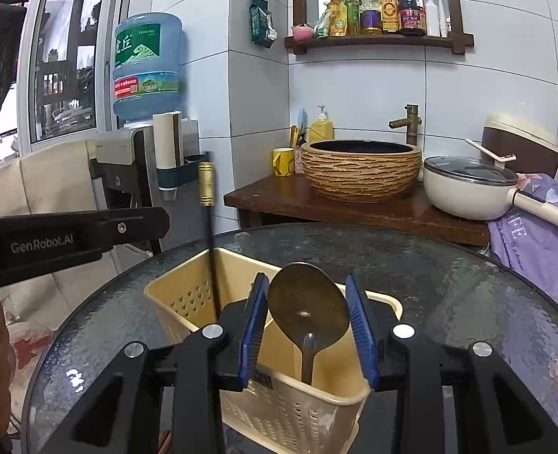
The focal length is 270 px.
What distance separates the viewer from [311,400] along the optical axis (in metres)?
0.096

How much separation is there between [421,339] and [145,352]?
0.084 m

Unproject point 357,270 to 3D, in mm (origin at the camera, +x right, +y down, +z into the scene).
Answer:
(132, 75, 443)

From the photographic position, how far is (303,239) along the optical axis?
0.563 meters

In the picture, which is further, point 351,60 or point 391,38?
point 351,60

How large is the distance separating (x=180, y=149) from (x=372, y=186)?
572mm

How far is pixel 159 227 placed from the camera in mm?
149

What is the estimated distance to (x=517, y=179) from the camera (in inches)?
18.69

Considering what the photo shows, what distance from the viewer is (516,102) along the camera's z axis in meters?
0.634

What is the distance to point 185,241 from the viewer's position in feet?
3.239

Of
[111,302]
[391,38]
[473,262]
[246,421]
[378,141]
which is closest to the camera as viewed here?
[246,421]

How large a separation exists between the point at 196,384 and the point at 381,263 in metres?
0.443

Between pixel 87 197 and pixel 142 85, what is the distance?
0.495 m

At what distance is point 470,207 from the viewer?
0.528 meters

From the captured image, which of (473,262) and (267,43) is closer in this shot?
(473,262)

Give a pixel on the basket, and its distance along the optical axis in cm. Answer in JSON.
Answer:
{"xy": [289, 413], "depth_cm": 11.8}

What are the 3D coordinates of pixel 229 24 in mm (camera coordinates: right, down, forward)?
(-187, -663, 703)

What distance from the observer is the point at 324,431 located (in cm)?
11.0
